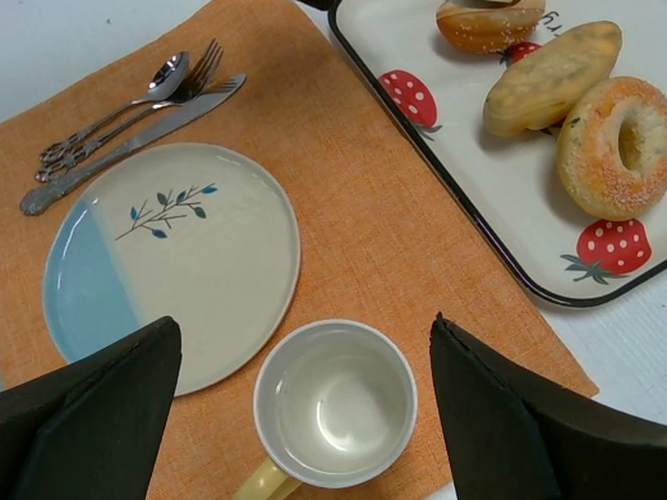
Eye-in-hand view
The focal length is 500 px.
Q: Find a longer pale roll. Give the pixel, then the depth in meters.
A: (553,76), 0.367 m
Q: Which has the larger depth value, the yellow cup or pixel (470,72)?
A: Seen from the camera, of the yellow cup and pixel (470,72) the further one is pixel (470,72).
